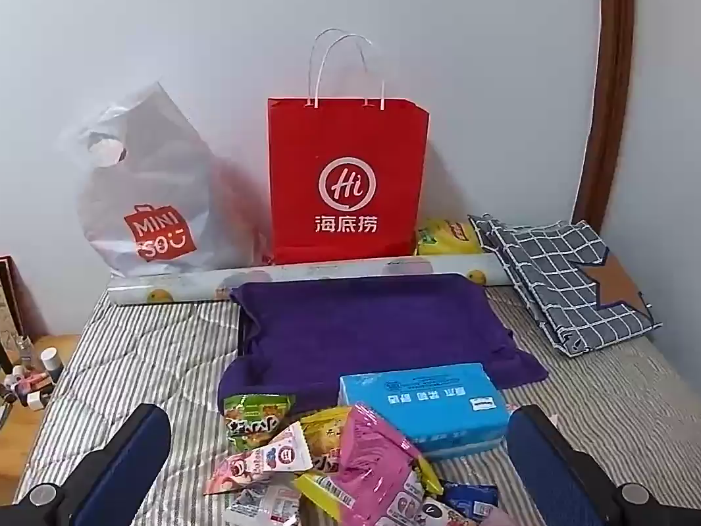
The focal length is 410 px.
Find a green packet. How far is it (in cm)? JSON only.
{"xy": [253, 418], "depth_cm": 34.7}
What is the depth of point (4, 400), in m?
0.561
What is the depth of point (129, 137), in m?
0.414
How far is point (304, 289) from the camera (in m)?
0.573
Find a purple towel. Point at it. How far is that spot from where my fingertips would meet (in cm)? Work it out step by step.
Where the fingertips would meet: pixel (339, 397), depth ≈ 13.1 cm
Purple towel: pixel (305, 332), depth ≈ 53.0 cm
Forward = object depth - fingertip depth = 53.0 - 13.1 = 39.9 cm
Right of the fingertips ≈ -4.5 cm
Down from the fingertips ≈ 1.8 cm
Distance = √(forward² + right² + down²) = √(39.9² + (-4.5)² + 1.8²) = 40.2 cm
